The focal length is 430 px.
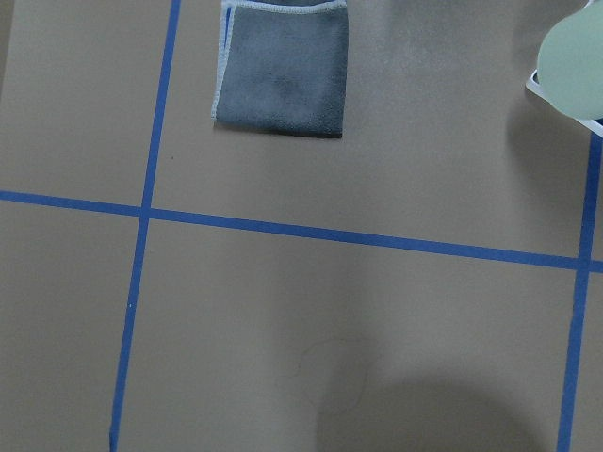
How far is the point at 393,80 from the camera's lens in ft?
1.309

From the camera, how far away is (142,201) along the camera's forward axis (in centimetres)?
43.4

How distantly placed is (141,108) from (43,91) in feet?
0.375

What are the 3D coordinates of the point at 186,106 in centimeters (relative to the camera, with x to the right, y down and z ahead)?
(-11.4, -11.7, 43.0)

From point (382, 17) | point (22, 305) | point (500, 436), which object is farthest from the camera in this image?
point (22, 305)

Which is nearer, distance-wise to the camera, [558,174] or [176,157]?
[558,174]

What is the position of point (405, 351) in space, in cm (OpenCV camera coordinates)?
(9.3, 11.4, 38.7)

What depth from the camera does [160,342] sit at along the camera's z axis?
0.425 m

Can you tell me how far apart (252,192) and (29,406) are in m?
0.320

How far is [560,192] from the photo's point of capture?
14.65 inches

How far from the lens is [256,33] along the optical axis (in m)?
0.412

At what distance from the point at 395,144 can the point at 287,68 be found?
12.3 centimetres

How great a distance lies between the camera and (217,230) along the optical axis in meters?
0.420

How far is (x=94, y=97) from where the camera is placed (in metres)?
0.447

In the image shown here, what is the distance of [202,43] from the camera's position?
43.1 cm

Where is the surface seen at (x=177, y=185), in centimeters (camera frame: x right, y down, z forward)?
(-12.2, -3.8, 42.9)

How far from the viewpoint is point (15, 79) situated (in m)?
0.462

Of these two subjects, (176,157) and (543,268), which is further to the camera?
(176,157)

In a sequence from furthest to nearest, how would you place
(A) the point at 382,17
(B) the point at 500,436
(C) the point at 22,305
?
(C) the point at 22,305 > (A) the point at 382,17 > (B) the point at 500,436

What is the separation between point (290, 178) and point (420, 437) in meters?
0.260

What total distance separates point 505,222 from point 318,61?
220mm

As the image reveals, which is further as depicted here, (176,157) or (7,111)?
(7,111)

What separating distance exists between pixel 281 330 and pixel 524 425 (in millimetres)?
224
